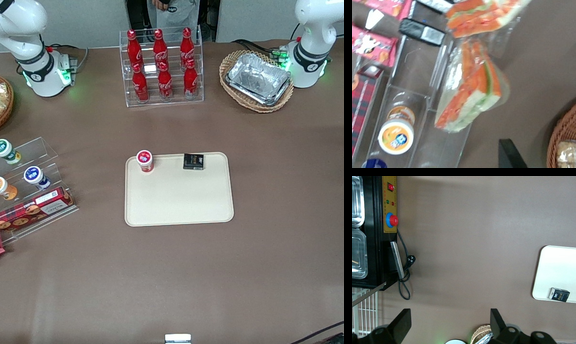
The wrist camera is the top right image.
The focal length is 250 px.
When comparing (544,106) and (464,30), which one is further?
(544,106)

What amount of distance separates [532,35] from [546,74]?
0.095 meters

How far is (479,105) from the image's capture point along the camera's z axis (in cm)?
33.6

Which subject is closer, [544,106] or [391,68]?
[391,68]

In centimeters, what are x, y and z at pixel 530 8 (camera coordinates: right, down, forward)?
(14.4, -16.4, 54.7)

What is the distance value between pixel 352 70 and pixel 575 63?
498 millimetres

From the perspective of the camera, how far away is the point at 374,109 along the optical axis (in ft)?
1.795

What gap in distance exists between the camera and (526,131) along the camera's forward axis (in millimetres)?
619

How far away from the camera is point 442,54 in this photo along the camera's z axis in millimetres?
543

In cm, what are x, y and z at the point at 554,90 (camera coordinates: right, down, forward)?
(20.6, 1.3, 60.1)

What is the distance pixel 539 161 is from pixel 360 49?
19.13 inches

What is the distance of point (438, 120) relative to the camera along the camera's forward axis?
1.317 ft

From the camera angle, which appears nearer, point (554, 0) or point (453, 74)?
point (453, 74)

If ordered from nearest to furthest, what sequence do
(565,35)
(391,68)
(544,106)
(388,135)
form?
(388,135)
(391,68)
(565,35)
(544,106)

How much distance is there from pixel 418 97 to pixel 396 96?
0.049m

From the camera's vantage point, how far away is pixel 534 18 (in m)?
0.553

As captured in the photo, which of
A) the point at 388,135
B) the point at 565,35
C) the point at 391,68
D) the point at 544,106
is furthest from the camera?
the point at 544,106

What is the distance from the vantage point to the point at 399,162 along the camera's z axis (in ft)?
1.948

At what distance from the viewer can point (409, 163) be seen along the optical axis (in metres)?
0.593

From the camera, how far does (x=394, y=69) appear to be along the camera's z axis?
53.3 cm

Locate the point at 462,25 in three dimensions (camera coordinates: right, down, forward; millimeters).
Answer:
(-2, -84, 355)

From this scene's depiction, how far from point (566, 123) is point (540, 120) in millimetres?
61

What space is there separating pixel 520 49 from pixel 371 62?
32.8 cm
